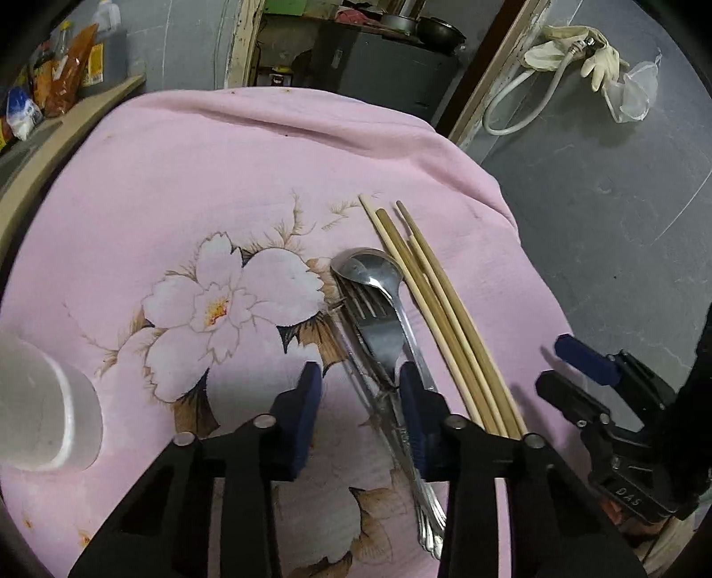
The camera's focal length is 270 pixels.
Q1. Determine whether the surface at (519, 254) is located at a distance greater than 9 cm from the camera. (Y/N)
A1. Y

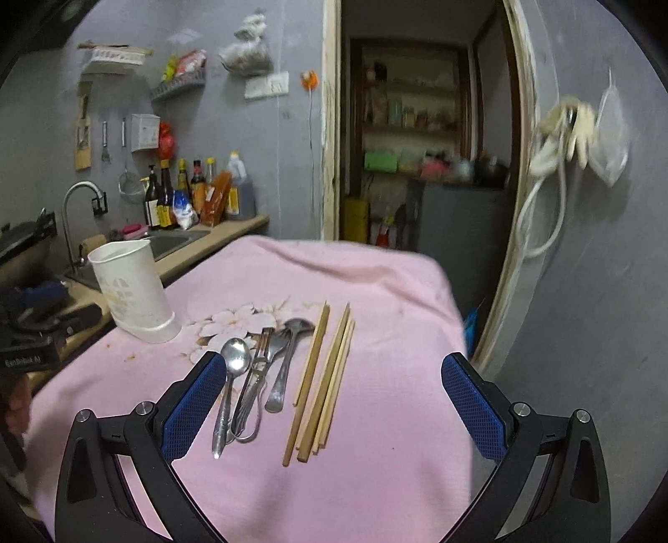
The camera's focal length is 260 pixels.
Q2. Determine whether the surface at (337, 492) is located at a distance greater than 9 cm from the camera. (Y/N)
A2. Y

